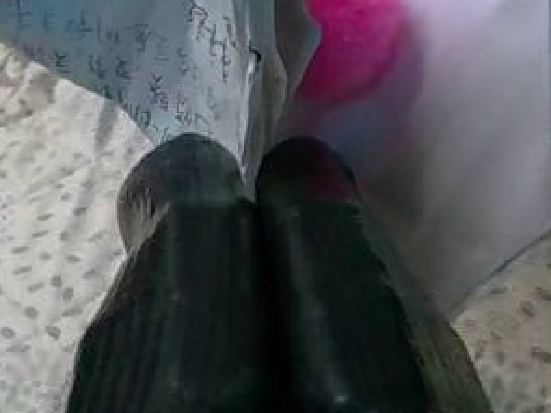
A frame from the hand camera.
Estimate the true distance between the surface at x=114, y=54 and the surface at x=414, y=114. -> Just about 5.9 centimeters.
Is the surface at x=58, y=30 at a shallower depth than the surface at x=0, y=285? Write 1 for yes and 0 for no. -> 1
What is the depth value of the surface at x=490, y=90? -> Roughly 10.2 centimeters.
